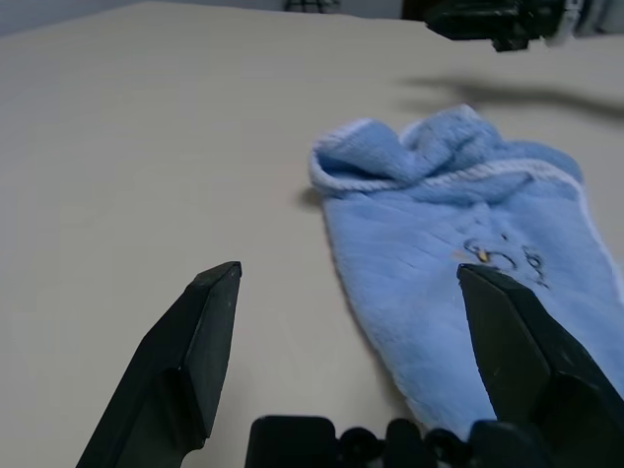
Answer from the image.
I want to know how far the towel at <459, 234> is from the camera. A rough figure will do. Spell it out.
Ten inches
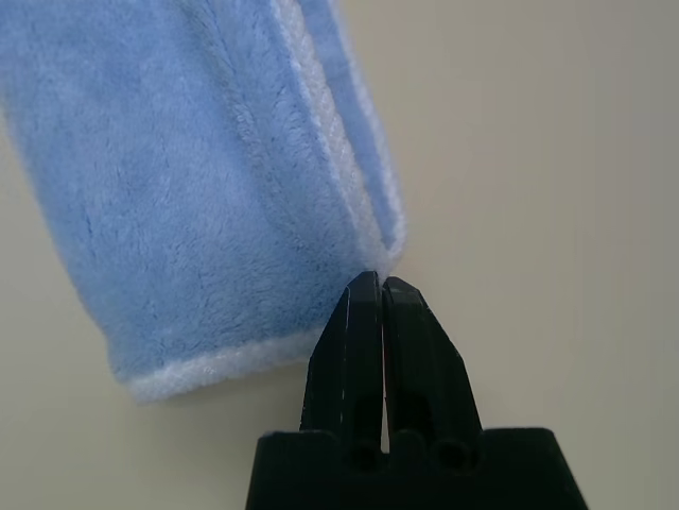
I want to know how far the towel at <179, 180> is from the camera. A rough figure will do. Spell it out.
Five inches
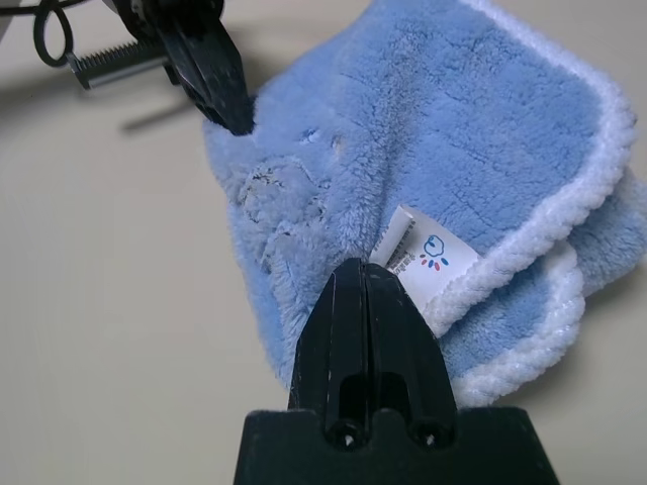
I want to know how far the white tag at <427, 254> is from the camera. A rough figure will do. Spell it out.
Five inches
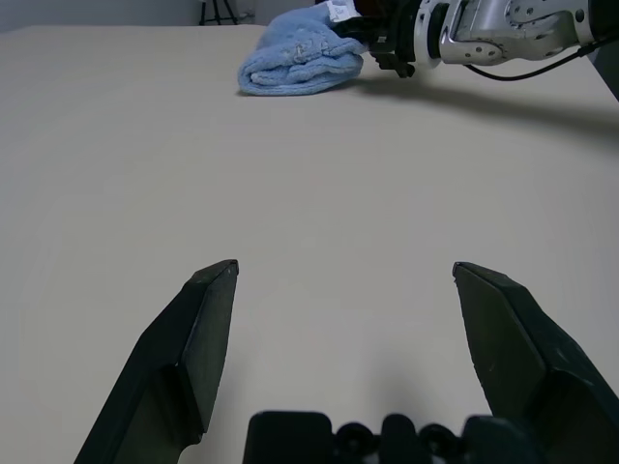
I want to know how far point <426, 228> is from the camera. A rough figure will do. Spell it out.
Ten inches
